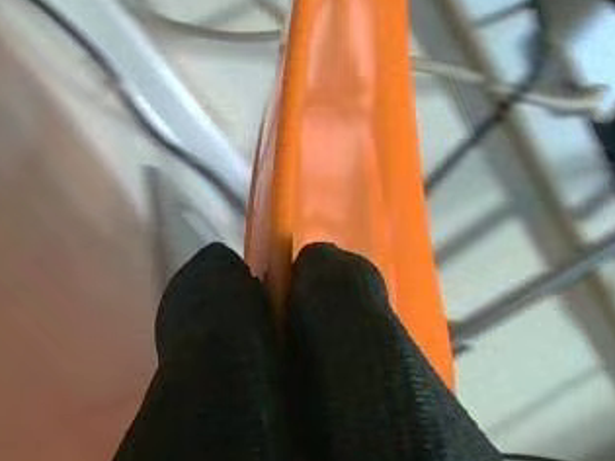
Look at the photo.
What depth would a depth sensor at the camera report for the spot at (184, 315)? Answer in meters.
0.078
For the spot at (512, 213) and the spot at (164, 94), which is farther from the camera?
spot at (512, 213)
Relative to the camera, is the spot at (450, 28) farther off than the spot at (22, 145)? Reply YES or NO.
YES
Please tell me the depth of the spot at (594, 114) as seen from the camera. Answer in meters.
0.525
For the log: distance between the spot at (518, 249) and the spot at (594, 114)? Answer in meters.
0.142
